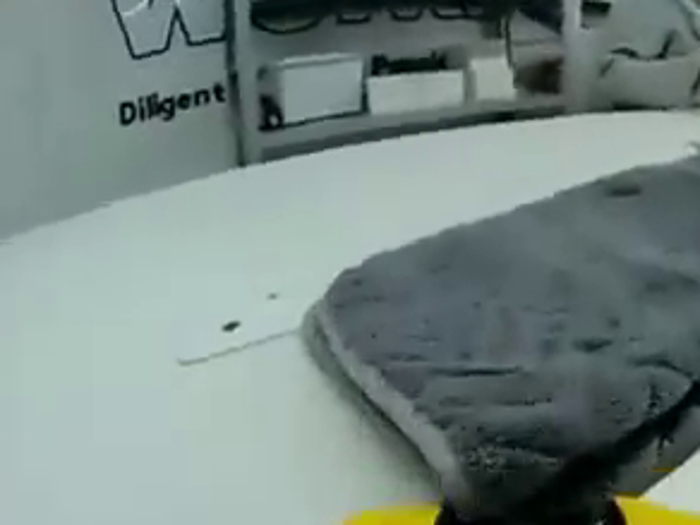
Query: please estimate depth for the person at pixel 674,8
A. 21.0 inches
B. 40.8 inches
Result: B. 40.8 inches
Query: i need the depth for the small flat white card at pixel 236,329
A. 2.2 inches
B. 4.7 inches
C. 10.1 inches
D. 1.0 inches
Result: C. 10.1 inches
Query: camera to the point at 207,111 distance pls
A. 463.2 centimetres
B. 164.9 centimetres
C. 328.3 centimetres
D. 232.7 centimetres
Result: D. 232.7 centimetres
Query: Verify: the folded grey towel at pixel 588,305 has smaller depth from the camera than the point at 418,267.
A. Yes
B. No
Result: A. Yes
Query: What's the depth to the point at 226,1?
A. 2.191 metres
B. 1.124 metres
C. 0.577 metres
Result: A. 2.191 metres
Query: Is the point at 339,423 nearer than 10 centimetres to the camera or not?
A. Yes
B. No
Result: B. No
